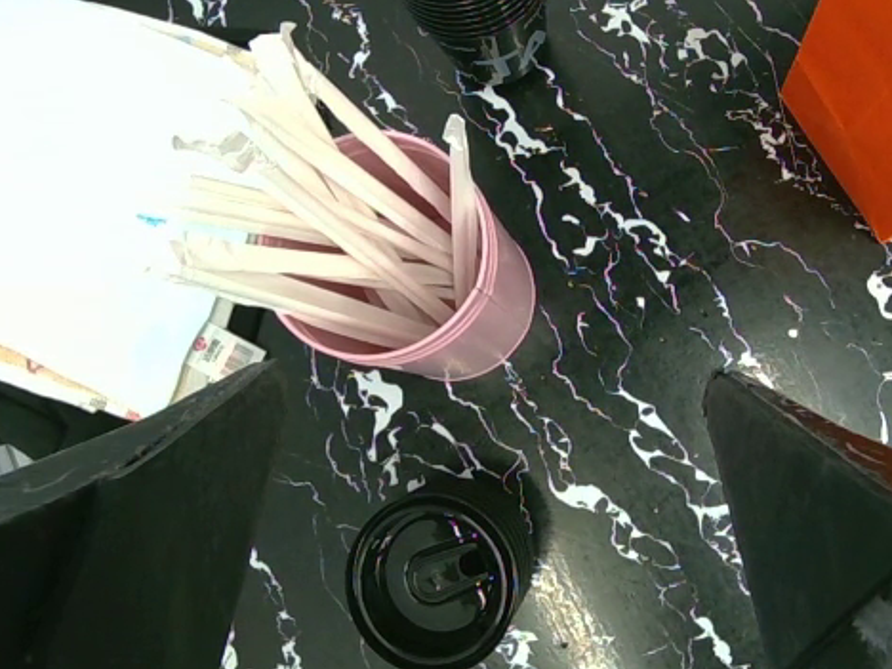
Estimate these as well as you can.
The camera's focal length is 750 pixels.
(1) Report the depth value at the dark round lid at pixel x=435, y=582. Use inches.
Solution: It's 15.3 inches away.
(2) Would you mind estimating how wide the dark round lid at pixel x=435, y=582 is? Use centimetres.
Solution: Best guess: 8.7 centimetres.
